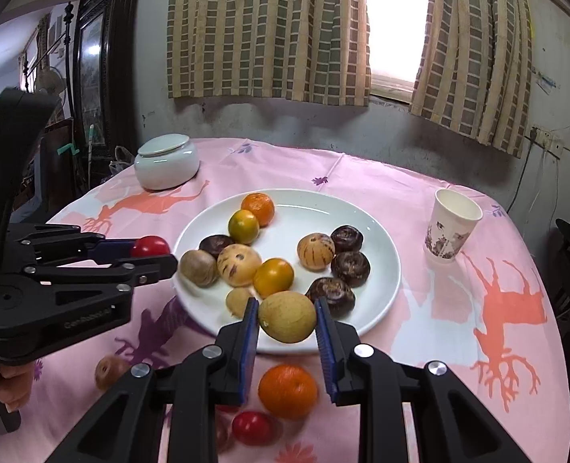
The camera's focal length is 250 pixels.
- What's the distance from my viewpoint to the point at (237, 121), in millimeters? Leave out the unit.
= 1040
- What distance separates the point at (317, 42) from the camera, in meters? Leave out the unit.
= 0.670
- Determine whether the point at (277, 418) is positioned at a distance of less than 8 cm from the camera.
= No.
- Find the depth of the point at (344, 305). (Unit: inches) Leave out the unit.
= 8.3
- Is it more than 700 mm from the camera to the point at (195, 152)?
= No.
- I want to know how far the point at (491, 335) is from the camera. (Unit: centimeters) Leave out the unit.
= 18.2
